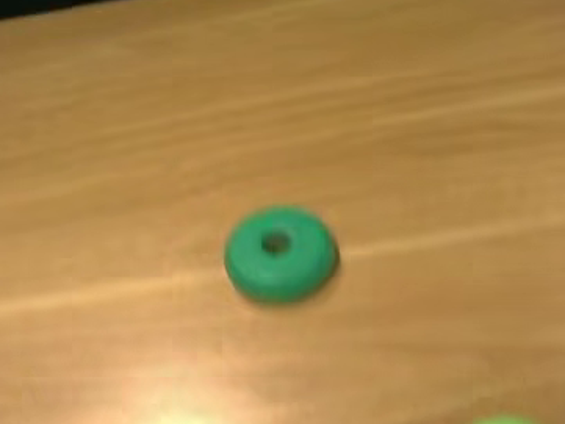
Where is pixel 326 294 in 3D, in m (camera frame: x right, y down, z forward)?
(0.023, 0.043, 0.316)

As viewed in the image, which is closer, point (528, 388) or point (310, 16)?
point (528, 388)

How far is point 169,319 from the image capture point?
0.318 meters

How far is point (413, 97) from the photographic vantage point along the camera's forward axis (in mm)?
423

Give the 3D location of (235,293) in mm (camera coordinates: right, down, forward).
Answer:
(-25, 43, 324)

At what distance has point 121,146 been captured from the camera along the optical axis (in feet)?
1.400

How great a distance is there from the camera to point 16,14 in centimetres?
62.4

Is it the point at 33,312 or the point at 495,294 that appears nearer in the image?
the point at 495,294

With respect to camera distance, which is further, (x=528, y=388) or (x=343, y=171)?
(x=343, y=171)

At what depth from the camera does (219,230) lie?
35.8cm

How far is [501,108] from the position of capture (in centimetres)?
40.4

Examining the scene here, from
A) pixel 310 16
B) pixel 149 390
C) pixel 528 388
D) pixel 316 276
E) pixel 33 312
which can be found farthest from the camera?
pixel 310 16

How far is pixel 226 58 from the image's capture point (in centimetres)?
48.8

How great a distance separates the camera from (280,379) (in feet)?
0.935

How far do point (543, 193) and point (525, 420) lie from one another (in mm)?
142

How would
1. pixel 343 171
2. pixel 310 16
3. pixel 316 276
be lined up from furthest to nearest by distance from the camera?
1. pixel 310 16
2. pixel 343 171
3. pixel 316 276

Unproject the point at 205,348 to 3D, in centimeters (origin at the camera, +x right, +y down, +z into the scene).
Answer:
(-3.8, 6.8, 30.2)

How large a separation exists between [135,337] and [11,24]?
0.401 m

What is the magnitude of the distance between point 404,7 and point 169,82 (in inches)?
7.91

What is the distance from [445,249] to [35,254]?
0.780ft

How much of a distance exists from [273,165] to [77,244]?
0.425 ft

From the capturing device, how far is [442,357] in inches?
11.14

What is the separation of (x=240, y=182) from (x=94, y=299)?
114mm
